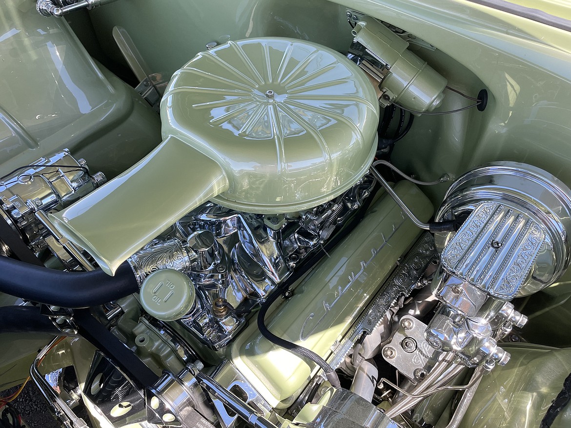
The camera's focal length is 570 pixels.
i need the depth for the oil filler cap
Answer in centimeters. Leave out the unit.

93.8

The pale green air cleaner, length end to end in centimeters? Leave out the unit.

54.8

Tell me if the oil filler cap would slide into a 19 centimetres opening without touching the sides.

Yes

